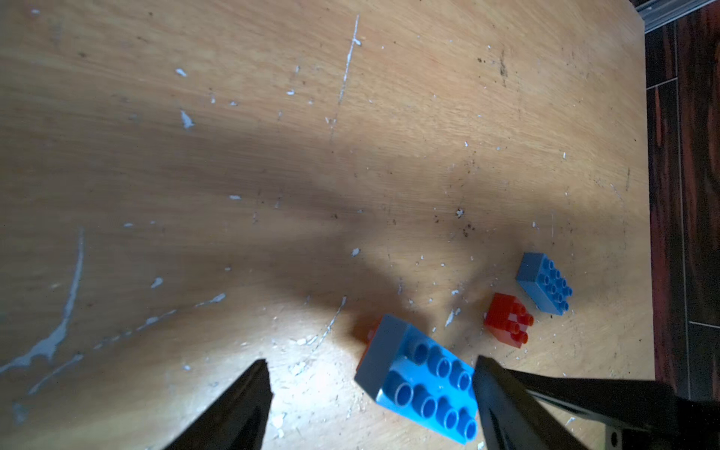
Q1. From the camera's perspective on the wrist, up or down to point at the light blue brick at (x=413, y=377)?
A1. Down.

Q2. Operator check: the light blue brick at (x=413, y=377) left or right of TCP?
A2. Right.

